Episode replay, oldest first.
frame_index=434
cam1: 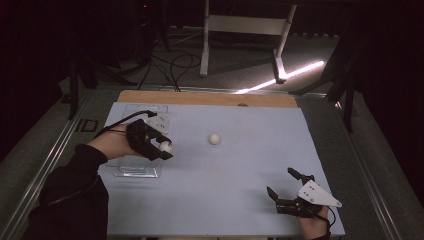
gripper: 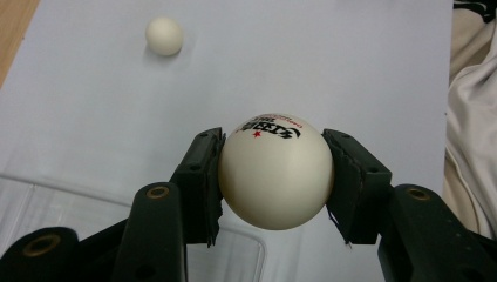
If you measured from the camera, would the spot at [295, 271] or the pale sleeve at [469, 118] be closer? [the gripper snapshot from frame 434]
The spot at [295, 271], it seems.
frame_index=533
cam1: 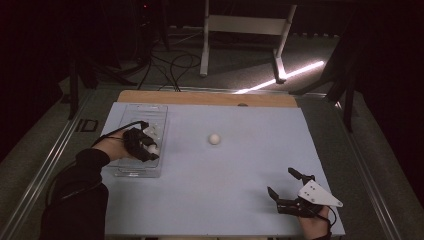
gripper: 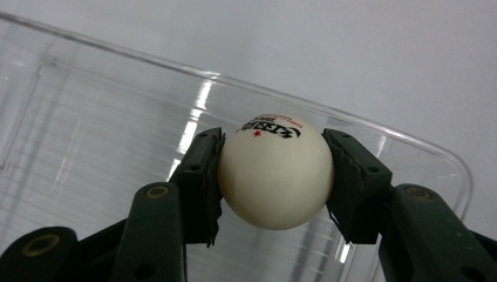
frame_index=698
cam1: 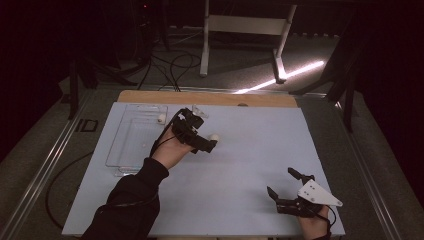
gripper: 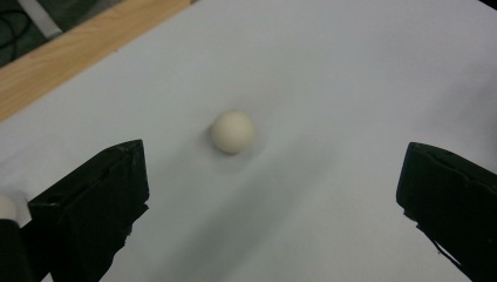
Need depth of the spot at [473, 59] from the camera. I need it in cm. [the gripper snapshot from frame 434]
It's 32.1 centimeters away.
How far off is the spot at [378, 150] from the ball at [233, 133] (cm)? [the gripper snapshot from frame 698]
~14.9 centimeters
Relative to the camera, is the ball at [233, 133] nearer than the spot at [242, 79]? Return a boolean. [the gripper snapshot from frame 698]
True
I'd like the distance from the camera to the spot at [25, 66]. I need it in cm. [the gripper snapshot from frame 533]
About 19.1 centimeters from the camera.
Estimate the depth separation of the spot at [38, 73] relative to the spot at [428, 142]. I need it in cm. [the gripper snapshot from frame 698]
It's 4.1 centimeters deeper.
